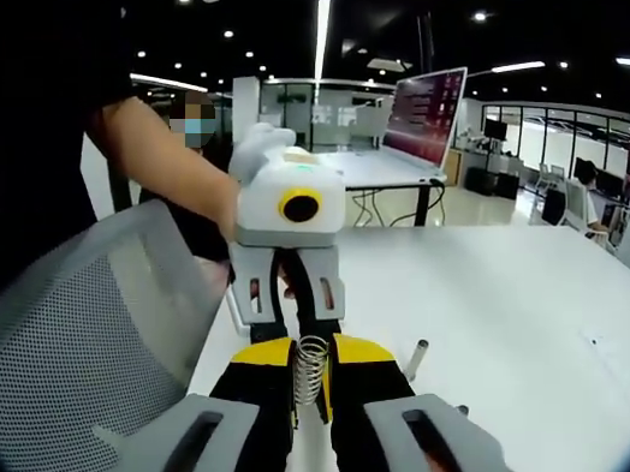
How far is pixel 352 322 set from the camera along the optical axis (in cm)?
32.1

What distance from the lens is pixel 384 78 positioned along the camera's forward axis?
4932mm

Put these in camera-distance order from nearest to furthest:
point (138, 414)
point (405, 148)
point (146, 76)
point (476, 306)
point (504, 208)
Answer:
point (138, 414)
point (476, 306)
point (405, 148)
point (504, 208)
point (146, 76)

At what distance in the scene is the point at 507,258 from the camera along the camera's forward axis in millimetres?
465

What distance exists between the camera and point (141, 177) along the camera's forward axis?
248 millimetres

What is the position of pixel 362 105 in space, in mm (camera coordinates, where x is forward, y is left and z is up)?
(5231, -1118, 2990)

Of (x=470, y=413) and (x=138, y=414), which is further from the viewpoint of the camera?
(x=470, y=413)

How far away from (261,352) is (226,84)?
637.1 centimetres

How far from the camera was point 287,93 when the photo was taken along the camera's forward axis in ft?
17.168

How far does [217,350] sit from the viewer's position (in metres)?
0.263

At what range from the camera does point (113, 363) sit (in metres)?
0.156

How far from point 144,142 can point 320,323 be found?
27.4 centimetres

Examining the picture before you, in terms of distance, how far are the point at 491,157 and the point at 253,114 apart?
5278mm

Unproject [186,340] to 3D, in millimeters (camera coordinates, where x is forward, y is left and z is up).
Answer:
(260, 152, -127)

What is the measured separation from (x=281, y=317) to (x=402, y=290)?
276 millimetres

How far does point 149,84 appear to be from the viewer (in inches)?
161.47

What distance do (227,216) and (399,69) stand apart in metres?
5.524

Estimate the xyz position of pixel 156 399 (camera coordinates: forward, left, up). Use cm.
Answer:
(18.1, 15.6, -16.8)

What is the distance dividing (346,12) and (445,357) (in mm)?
4313

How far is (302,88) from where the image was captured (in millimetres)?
5167

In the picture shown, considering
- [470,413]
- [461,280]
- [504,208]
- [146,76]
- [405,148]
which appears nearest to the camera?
[470,413]

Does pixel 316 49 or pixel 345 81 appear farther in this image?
pixel 345 81
